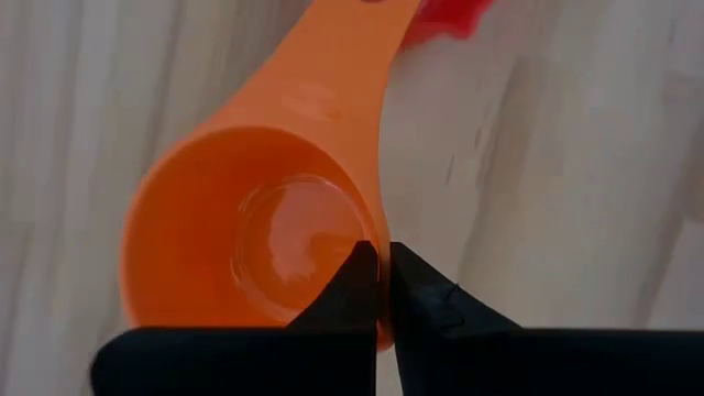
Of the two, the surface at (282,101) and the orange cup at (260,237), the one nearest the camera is the surface at (282,101).
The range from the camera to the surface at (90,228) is sixteen centimetres.
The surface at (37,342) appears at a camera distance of sixteen centimetres.
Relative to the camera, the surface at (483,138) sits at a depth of nineteen centimetres.
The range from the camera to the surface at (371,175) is ten centimetres.
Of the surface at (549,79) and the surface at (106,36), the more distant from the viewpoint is the surface at (549,79).
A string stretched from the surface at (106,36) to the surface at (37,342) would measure fourteen centimetres.
